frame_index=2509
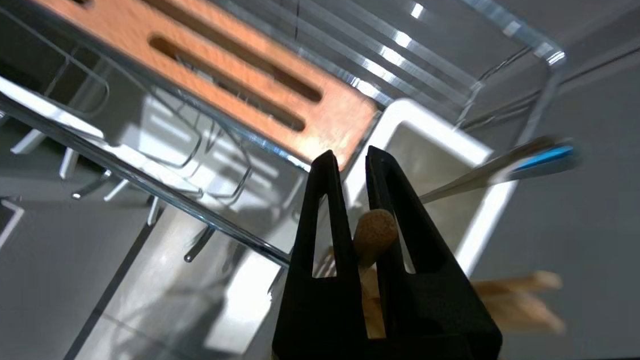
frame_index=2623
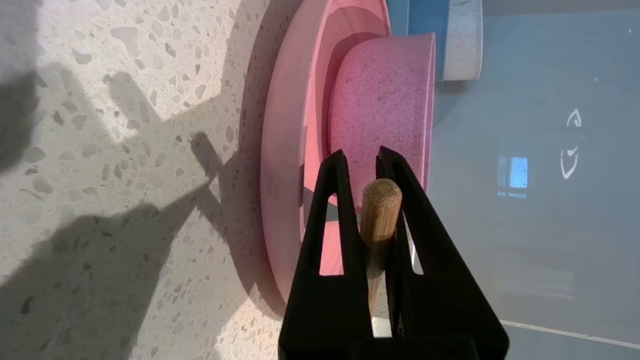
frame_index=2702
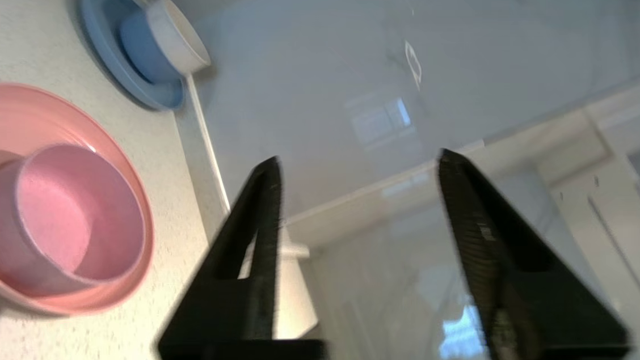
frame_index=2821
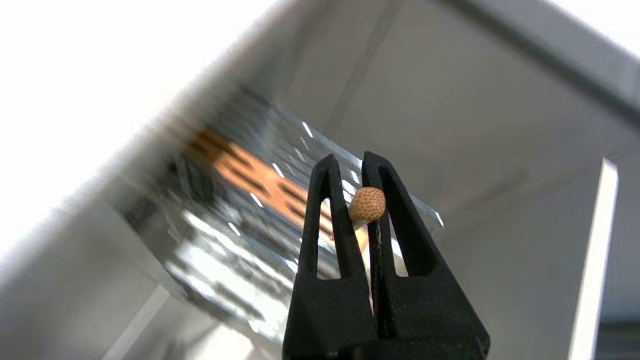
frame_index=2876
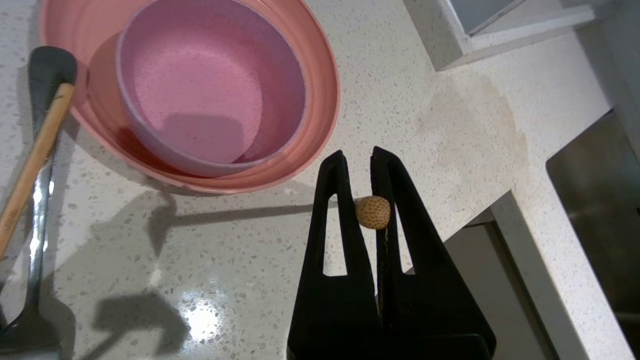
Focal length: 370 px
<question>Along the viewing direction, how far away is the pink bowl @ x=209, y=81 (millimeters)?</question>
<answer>263 millimeters</answer>
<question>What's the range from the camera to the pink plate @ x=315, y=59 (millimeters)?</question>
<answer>307 millimeters</answer>
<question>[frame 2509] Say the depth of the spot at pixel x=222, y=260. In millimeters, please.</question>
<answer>740 millimeters</answer>
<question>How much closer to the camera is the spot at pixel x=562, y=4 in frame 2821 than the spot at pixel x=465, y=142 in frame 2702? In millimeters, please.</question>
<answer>174 millimeters</answer>
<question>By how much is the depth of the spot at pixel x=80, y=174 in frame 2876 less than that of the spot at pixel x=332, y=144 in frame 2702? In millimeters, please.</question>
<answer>334 millimeters</answer>
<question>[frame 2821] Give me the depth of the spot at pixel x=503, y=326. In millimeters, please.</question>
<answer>363 millimeters</answer>
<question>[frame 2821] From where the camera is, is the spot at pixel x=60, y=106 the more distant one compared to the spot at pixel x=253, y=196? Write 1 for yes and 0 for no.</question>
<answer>0</answer>
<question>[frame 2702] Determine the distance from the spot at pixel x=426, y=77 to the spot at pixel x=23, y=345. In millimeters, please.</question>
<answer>528 millimeters</answer>
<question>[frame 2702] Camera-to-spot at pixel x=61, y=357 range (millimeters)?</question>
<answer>270 millimeters</answer>
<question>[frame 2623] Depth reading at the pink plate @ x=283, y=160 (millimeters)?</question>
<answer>123 millimeters</answer>
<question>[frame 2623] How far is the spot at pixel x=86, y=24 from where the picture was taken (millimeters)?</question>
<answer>73 millimeters</answer>
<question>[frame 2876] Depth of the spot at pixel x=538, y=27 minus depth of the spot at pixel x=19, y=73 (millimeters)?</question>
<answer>286 millimeters</answer>
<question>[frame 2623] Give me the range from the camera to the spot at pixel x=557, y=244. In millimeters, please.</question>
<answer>390 millimeters</answer>
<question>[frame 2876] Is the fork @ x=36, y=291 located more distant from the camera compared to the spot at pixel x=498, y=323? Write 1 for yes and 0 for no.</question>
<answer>0</answer>
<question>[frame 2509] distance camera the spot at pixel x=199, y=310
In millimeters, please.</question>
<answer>741 millimeters</answer>
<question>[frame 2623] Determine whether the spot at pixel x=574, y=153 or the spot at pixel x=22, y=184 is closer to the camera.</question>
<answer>the spot at pixel x=22, y=184</answer>
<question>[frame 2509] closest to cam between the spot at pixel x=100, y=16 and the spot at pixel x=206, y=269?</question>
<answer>the spot at pixel x=100, y=16</answer>
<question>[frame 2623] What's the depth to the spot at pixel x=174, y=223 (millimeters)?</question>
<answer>100 millimeters</answer>
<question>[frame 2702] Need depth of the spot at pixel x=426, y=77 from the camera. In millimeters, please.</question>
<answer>542 millimeters</answer>
